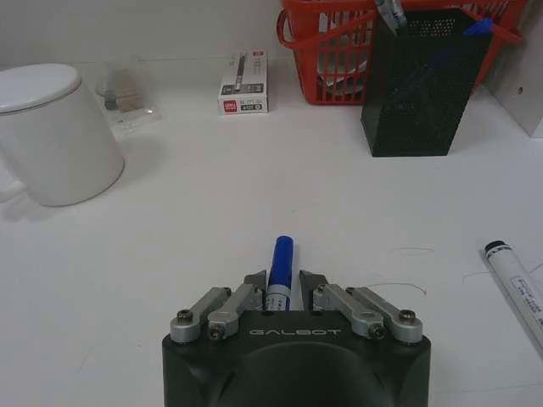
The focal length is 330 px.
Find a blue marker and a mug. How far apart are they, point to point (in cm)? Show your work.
Blue marker: at (280, 264), depth: about 21.9 cm
Mug: at (53, 135), depth: about 25.5 cm
Gap in the image plane: about 19.9 cm
Depth gap = 25.5 - 21.9 = 3.6 cm
Straight-line distance = sqrt(gap in the image plane^2 + depth gap^2) = sqrt(19.9^2 + 3.6^2) = 20.2 cm
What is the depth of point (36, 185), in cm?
27.5
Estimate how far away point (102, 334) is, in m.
0.21
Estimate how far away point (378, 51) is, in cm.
28.9
